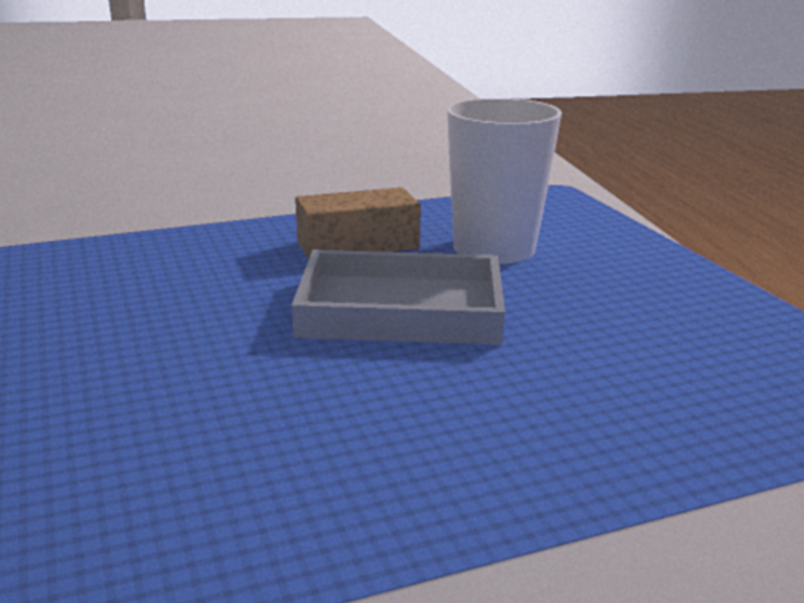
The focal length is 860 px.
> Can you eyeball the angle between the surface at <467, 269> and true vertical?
approximately 0 deg
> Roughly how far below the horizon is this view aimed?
approximately 25 deg
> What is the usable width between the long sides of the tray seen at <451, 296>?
approximately 6 centimetres
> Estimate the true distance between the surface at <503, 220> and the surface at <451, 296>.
approximately 7 centimetres
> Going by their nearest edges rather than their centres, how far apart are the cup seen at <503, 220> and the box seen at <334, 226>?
approximately 2 centimetres
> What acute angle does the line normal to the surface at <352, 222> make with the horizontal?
approximately 0 deg
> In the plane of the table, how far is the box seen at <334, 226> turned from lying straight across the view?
approximately 18 deg
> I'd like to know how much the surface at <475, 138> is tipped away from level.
approximately 85 deg
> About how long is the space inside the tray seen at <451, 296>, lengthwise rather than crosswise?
approximately 9 centimetres
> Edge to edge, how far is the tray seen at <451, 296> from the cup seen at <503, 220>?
approximately 3 centimetres
